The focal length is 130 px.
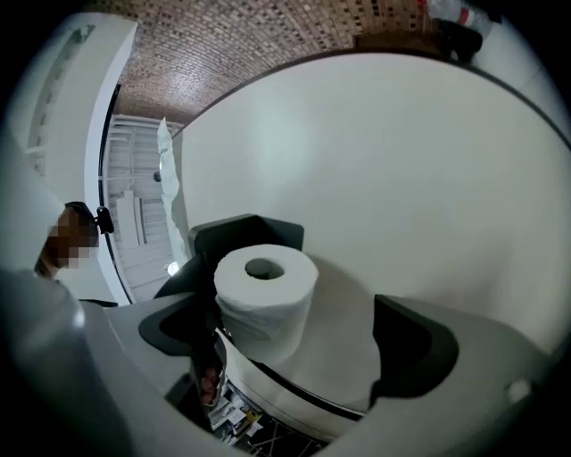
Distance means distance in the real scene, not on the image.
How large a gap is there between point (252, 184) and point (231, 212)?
0.083 metres

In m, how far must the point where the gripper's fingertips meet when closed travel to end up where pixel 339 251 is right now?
0.090

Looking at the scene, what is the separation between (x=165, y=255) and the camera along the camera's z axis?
10.567 ft

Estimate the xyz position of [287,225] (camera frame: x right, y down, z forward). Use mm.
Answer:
(2, -5, 186)

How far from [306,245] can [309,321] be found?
0.490 ft

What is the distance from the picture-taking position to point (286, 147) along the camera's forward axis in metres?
0.156

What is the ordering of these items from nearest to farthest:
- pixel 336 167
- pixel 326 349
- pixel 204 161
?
pixel 336 167, pixel 326 349, pixel 204 161

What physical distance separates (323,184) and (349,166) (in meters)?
0.034

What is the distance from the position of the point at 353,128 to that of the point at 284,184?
0.105m

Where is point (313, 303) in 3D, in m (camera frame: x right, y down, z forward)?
(0.044, 0.120, 0.197)

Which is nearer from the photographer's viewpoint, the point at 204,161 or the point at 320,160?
the point at 320,160

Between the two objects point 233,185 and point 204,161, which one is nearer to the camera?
point 233,185

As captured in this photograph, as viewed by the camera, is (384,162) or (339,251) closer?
(384,162)

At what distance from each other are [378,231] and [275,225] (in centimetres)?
13.5

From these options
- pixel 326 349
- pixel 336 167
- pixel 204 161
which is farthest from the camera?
pixel 204 161

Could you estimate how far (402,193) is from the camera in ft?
0.340

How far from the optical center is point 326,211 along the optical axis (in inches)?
5.96

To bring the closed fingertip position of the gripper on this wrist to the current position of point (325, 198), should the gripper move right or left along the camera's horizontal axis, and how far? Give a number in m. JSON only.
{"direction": "right", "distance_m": 0.052}

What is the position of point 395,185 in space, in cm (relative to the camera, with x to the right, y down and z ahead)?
(10.6, -4.2, 10.5)

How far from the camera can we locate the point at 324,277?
174 mm

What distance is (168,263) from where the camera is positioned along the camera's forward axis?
328.0cm

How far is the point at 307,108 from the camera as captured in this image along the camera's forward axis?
0.127 metres

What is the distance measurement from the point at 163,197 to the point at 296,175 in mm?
715

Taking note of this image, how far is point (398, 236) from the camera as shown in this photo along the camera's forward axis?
4.51 inches

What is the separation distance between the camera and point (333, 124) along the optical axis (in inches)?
4.70

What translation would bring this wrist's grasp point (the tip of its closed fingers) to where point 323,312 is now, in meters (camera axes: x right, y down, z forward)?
(0.067, 0.081, 0.084)

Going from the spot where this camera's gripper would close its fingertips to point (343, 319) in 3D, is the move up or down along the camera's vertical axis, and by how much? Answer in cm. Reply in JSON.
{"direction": "down", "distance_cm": 8.4}
